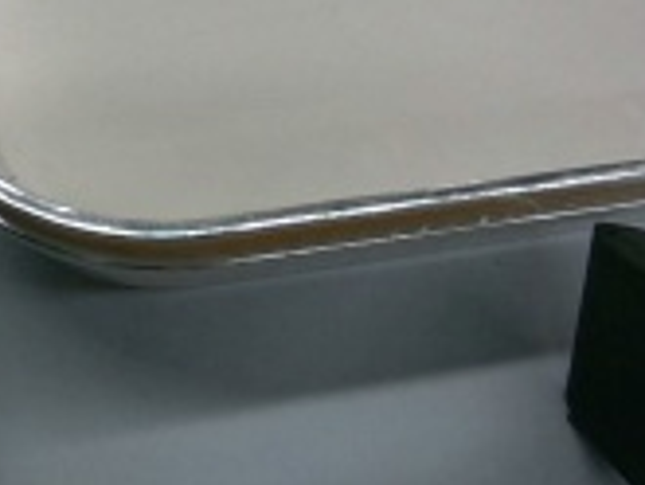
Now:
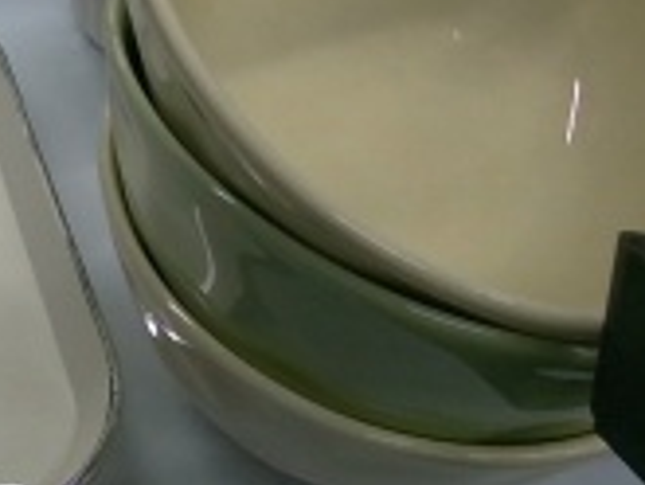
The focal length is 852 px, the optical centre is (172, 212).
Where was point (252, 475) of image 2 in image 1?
out of view
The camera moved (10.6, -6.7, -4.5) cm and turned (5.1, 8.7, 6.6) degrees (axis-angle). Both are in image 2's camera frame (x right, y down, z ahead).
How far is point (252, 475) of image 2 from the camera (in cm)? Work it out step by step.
Match in image 1: out of view, so can't triangulate
Depth ≈ 18.7 cm
